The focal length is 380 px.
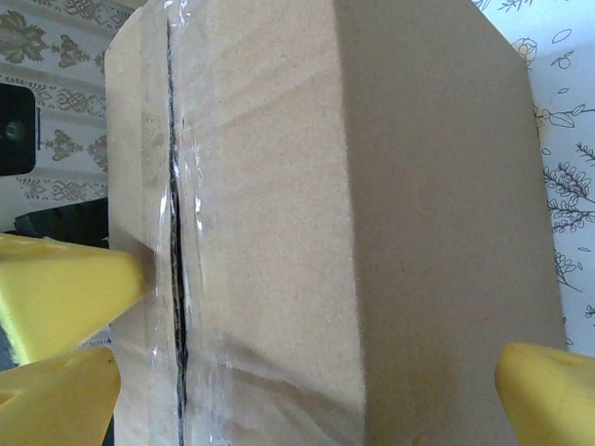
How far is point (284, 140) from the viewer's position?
80mm

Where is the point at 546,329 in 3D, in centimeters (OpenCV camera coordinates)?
(10.5, 4.5, 15.8)

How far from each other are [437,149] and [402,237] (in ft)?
0.106

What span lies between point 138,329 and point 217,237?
0.189ft

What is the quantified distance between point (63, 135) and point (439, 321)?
665mm

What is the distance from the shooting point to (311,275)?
0.074 meters

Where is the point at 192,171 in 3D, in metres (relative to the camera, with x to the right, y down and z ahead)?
(-0.030, -0.015, 0.108)

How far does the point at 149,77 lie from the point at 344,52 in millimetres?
86

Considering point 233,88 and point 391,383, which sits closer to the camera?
point 391,383

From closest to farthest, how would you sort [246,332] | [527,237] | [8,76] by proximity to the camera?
1. [246,332]
2. [527,237]
3. [8,76]

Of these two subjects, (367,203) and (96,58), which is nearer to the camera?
(367,203)

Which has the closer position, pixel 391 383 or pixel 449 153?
pixel 391 383

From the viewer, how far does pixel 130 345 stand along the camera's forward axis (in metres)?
0.137

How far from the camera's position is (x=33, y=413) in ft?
0.222

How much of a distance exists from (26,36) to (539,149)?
0.661 meters

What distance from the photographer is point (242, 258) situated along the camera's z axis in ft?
0.296

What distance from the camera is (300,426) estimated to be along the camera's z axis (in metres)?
0.075

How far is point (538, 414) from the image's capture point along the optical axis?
0.257 ft

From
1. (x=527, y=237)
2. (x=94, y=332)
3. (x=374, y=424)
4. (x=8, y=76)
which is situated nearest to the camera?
(x=374, y=424)

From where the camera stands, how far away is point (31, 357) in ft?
0.343

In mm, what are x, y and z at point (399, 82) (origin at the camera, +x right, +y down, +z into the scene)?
(24, -33, 87)

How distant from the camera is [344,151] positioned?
69 millimetres

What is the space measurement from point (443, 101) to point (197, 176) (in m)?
0.072
